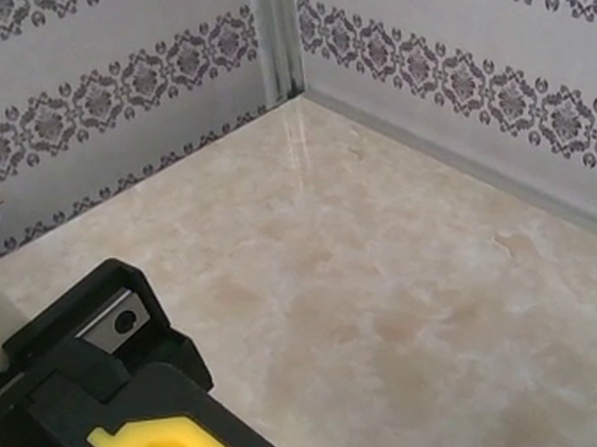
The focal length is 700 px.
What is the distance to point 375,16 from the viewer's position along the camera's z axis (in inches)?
30.10

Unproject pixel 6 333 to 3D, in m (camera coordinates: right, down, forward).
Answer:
(-0.065, 0.024, 0.155)

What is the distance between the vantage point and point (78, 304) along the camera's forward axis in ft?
0.52

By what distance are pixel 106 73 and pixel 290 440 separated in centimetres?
47.1

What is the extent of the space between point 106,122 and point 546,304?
51.3cm

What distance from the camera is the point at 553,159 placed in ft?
2.17

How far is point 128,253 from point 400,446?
1.106 ft

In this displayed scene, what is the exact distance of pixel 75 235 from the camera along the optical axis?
0.71 meters

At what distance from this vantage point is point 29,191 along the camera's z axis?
768 mm

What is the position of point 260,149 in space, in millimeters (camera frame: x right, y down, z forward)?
(-42, -83, 795)

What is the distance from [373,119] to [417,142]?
0.07 metres

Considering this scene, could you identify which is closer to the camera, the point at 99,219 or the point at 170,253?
the point at 170,253

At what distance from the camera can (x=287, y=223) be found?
0.68m

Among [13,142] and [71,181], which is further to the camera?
[71,181]

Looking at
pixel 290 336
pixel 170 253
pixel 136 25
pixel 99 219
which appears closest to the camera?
pixel 290 336

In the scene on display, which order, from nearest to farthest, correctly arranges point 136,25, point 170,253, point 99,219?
1. point 170,253
2. point 99,219
3. point 136,25

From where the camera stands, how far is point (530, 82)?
25.29 inches

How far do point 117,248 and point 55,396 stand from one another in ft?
1.85

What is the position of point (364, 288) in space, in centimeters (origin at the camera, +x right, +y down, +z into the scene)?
(5.8, 5.7, 60.1)

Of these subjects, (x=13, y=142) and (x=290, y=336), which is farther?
(x=13, y=142)

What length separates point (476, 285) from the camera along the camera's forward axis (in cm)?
58.5

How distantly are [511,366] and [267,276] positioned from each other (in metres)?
0.23

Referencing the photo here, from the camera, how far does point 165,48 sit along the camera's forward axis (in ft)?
2.65
